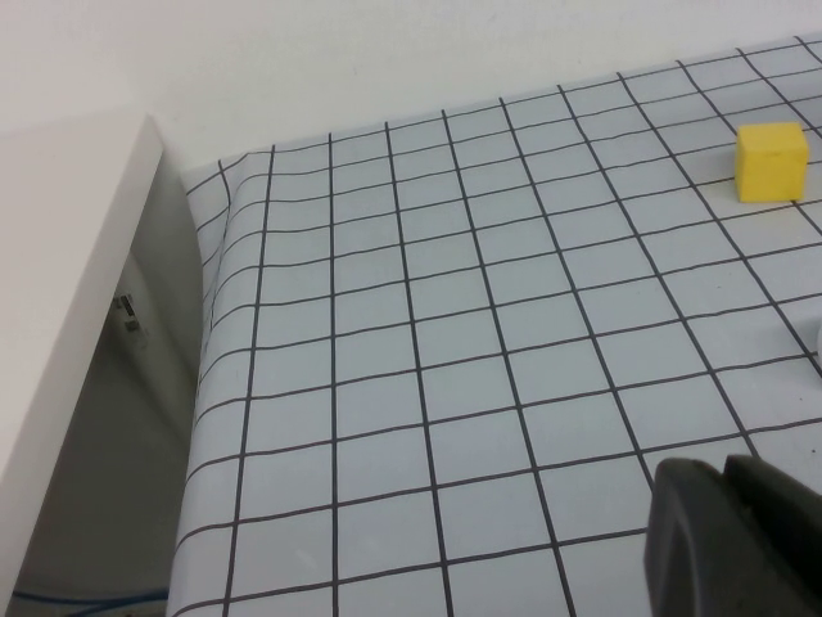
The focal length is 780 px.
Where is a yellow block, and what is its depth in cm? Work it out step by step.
Position in the image: (771, 161)
Opposite edges: (771, 122), (771, 202)
Size in pixels = 202 - 122 = 80 px
Physical size ~ 5.1 cm
Distance = focal length * physical size / size in pixels = 780 * 5.1 / 80 = 49.7 cm
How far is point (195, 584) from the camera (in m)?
0.36
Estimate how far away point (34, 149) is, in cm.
64.2
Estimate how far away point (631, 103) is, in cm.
63.5
